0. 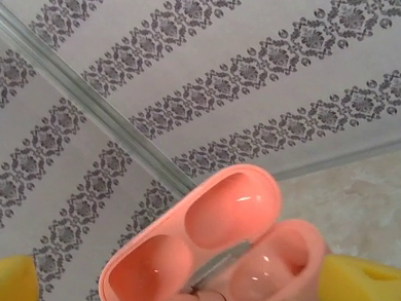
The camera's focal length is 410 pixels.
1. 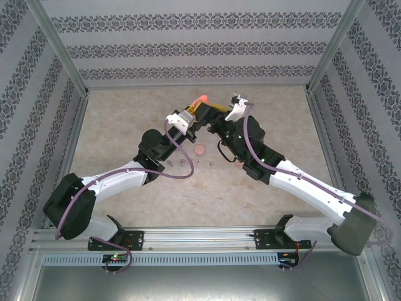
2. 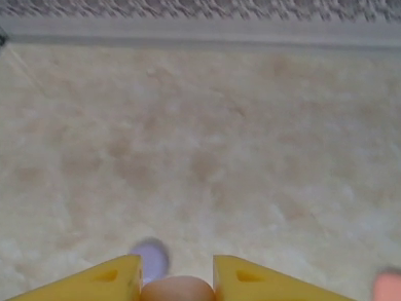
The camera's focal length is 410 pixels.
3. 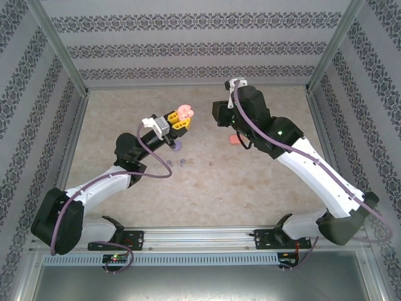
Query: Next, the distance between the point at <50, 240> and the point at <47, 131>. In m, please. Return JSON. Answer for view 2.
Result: {"estimate_m": 0.188}
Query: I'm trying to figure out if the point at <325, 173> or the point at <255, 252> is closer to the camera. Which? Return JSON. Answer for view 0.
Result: {"estimate": "point at <255, 252>"}
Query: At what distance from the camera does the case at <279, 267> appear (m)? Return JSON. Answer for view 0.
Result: {"estimate_m": 0.114}
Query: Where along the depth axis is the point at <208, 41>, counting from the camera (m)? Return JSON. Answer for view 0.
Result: {"estimate_m": 0.633}
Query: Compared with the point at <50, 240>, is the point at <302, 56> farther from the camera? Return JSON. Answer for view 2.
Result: {"estimate": true}
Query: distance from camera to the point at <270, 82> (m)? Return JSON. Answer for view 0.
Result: {"estimate_m": 0.651}
